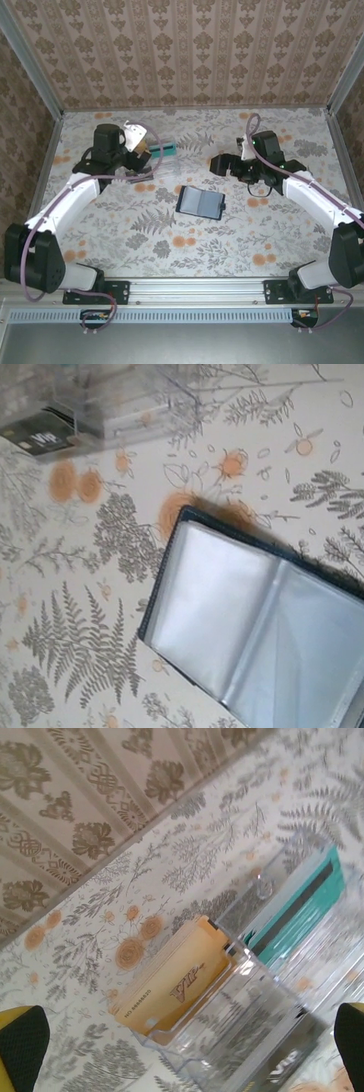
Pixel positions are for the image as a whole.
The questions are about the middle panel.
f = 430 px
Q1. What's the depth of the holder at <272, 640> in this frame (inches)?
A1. 9.4 inches

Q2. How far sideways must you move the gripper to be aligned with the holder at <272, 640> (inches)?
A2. right 2.6 inches

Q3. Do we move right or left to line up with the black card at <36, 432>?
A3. left

